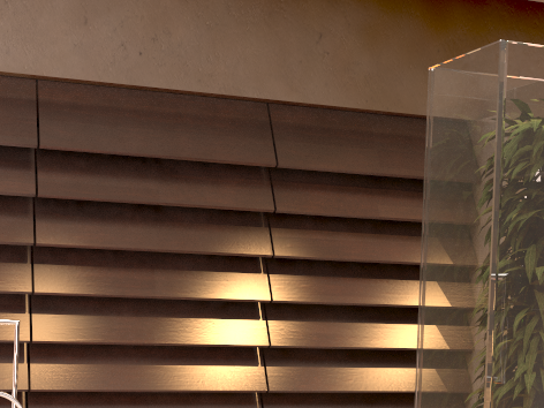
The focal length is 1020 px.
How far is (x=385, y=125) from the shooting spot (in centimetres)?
463

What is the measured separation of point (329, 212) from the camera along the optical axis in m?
4.38

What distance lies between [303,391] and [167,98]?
1.36 metres

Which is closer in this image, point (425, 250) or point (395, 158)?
point (425, 250)

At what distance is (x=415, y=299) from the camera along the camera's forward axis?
4506 mm

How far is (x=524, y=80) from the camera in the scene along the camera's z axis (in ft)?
8.02

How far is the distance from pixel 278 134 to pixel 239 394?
1123mm

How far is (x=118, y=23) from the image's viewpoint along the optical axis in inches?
166

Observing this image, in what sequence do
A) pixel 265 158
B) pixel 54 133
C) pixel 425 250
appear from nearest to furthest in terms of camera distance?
1. pixel 425 250
2. pixel 54 133
3. pixel 265 158

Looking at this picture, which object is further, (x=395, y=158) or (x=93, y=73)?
(x=395, y=158)

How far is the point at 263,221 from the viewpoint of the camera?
4.36m

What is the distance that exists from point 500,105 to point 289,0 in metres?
2.19

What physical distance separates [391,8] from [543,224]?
2363mm

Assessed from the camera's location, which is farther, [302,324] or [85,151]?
[302,324]

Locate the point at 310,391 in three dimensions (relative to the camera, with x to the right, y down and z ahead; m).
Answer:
(0.16, 0.80, 4.31)

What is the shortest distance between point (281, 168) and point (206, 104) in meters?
0.42

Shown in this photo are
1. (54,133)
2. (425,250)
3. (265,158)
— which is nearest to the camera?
(425,250)

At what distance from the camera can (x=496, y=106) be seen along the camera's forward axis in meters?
2.42

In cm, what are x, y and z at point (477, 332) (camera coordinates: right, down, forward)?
(49, 31, 242)

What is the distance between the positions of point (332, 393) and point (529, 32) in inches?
75.5

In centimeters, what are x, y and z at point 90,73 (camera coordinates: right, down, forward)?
(-73, -52, 415)

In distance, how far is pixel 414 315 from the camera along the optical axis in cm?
457

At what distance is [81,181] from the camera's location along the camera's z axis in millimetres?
4075
